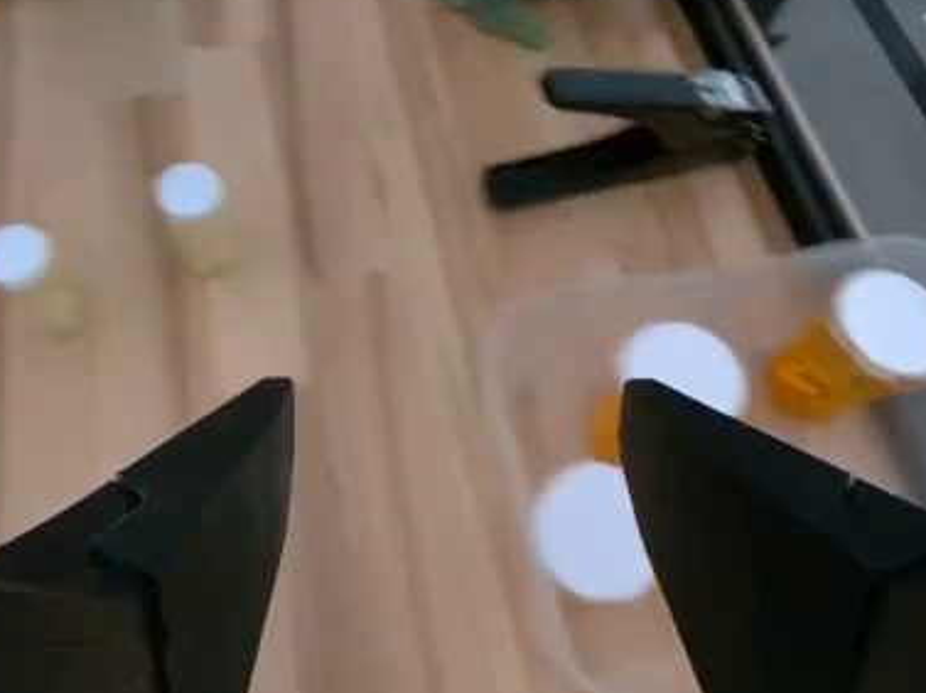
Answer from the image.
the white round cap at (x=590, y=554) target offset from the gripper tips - 2.1 inches to the right, then 4.9 inches down, then 4.6 inches forward.
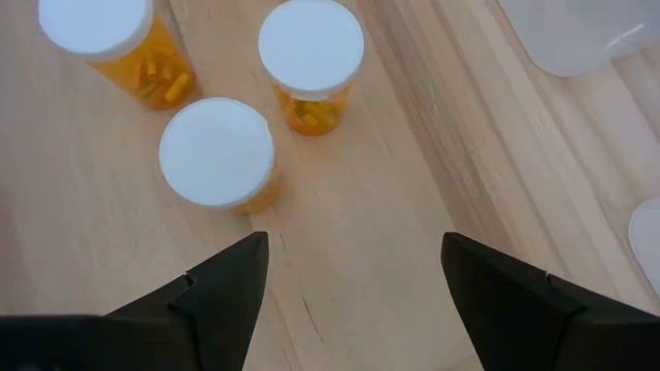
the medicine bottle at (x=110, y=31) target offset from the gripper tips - 4.1 inches to the left, then 2.7 inches up, then 2.4 inches forward.
